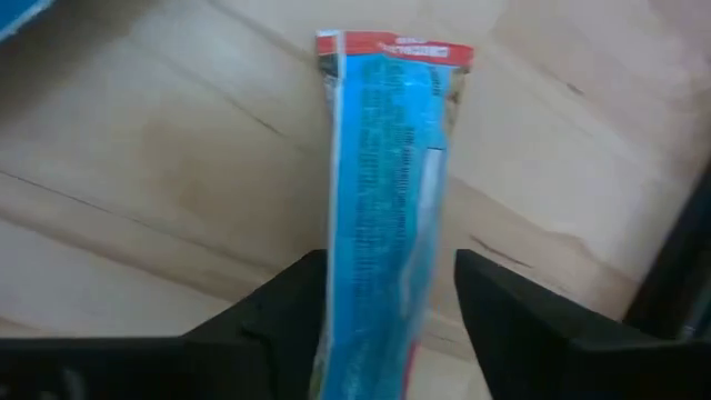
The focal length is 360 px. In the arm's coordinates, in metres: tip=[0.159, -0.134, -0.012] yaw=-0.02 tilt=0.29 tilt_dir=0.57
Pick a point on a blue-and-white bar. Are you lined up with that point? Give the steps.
Blue-and-white bar: pixel (383, 200)
Spot straight below the gripper: (391, 262)
Gap right in the picture ~ -0.008 m
Gap up in the picture ~ 0.023 m
Picture right, in the arm's axes = (cos(yaw), sin(yaw)) = (cos(-0.02), sin(-0.02)) = (1.000, -0.020)
Picture up, in the arm's axes = (-sin(yaw), cos(yaw)) = (0.020, 1.000)
Move = gap right * picture right + gap up * picture up = -0.008 * (1.000, -0.020) + 0.023 * (0.020, 1.000) = (-0.008, 0.023) m
Target = tip + move = (0.159, -0.134) + (-0.008, 0.023) = (0.151, -0.111) m
Distance to move = sqrt((-0.008)**2 + 0.023**2) = 0.024 m
Lined up (within 0.02 m)? 0.024 >= 0.02, so no
